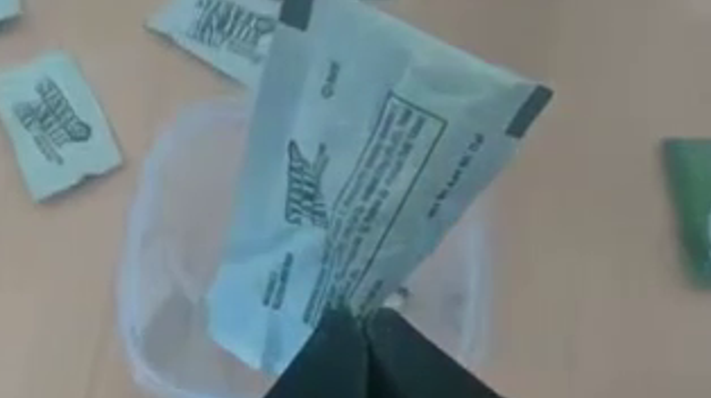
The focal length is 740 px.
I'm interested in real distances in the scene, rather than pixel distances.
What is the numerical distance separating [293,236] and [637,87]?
0.177 m

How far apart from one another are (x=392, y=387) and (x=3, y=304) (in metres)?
0.188

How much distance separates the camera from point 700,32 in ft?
0.880

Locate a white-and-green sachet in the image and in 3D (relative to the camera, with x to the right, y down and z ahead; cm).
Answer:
(352, 168), at (-0.1, -0.5, 11.5)

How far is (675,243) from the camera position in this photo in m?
0.232

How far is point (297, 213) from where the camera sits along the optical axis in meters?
0.121

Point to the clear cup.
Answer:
(166, 317)

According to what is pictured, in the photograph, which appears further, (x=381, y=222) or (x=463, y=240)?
(x=463, y=240)

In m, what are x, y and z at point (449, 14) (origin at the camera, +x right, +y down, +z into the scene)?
(0.033, -0.067, 0.275)

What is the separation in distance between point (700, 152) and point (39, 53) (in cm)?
23.5

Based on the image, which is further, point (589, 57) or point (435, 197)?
point (589, 57)

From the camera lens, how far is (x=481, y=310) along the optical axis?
22.3 centimetres

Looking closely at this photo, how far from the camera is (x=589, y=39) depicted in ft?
0.879

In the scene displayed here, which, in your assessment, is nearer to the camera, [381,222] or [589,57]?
[381,222]

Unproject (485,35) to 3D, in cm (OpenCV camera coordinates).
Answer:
(4.5, -5.8, 27.0)

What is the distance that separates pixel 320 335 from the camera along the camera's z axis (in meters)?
0.094

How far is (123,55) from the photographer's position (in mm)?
269

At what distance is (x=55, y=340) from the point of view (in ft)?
0.720

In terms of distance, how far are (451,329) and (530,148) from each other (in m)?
0.068
